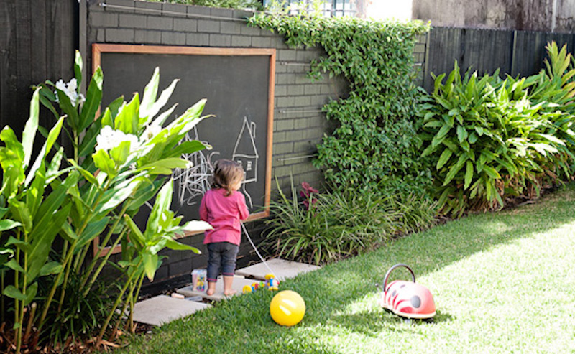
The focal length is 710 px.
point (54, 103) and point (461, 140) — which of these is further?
point (461, 140)

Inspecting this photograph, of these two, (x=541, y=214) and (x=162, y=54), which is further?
(x=541, y=214)

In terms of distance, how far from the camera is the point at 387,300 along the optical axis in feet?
15.8

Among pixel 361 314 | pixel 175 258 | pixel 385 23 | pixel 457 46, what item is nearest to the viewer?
pixel 361 314

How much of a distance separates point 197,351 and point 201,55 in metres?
2.65

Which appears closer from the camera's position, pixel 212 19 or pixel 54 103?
pixel 54 103

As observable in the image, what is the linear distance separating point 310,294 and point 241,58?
2.23 meters

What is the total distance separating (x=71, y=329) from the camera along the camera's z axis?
3.97 meters

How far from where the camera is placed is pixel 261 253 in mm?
6691

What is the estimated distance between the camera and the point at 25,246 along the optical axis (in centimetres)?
360

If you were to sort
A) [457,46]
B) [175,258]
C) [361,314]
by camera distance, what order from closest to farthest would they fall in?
[361,314], [175,258], [457,46]

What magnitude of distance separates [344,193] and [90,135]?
11.7 ft

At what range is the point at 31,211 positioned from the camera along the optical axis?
11.7 feet

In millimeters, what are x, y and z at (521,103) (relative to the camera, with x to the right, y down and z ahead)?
(2802, -878, 8500)

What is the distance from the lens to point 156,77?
403cm

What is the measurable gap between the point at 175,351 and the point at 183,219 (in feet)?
6.09

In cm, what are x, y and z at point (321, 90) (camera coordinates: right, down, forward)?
(35, -89, 730)

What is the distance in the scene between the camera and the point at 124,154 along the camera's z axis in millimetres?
3502

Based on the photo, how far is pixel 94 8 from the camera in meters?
4.88

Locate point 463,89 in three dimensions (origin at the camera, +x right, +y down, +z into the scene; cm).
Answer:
(215, -107, 866)

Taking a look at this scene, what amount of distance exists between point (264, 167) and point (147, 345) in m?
2.78

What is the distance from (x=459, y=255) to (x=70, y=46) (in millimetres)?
3870

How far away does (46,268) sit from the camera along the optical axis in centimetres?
373
